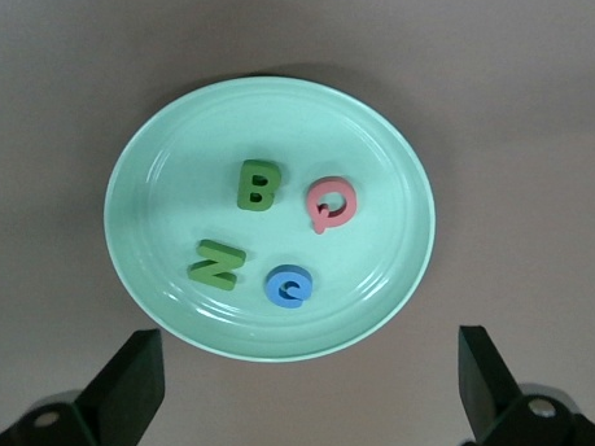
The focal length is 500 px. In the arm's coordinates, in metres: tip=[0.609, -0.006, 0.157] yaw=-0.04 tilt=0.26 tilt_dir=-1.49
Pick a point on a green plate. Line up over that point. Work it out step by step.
Green plate: pixel (173, 189)
Where the gripper would land: (315, 156)
Error right in the picture: about -0.088 m
Error up in the picture: about -0.020 m
Picture right, in the arm's axes = (cos(yaw), sin(yaw)) = (cos(-0.04), sin(-0.04)) = (0.999, -0.040)
Picture up, in the arm's axes = (-sin(yaw), cos(yaw)) = (0.040, 0.999)
Move = error right * picture right + error up * picture up = -0.088 * (0.999, -0.040) + (-0.020) * (0.040, 0.999) = (-0.089, -0.016) m
Goal = tip + move = (0.609, -0.006) + (-0.089, -0.016) = (0.520, -0.022) m
Length of the move = sqrt((-0.089)^2 + (-0.016)^2) = 0.090 m
Lined up to begin with (within 0.02 m)? 0.090 >= 0.02, so no
